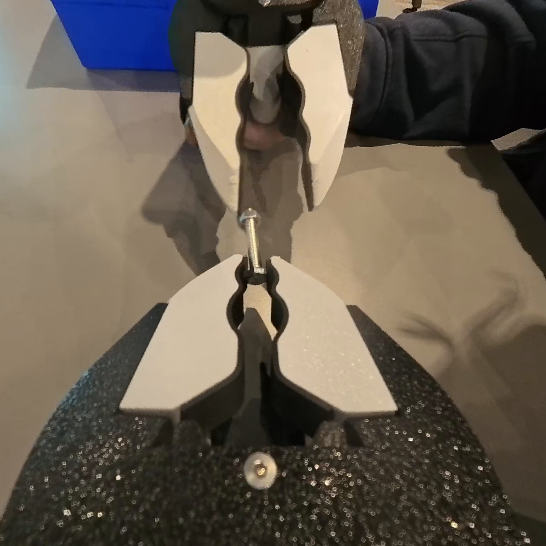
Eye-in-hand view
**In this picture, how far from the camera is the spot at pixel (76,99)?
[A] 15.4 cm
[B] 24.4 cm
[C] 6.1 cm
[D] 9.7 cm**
[B]

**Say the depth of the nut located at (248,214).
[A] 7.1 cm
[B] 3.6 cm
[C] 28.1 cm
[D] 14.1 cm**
[D]

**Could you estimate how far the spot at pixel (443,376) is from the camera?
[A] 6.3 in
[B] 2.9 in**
[A]

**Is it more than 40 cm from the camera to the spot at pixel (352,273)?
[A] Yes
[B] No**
[B]

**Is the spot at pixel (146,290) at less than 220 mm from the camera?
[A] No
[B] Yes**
[B]

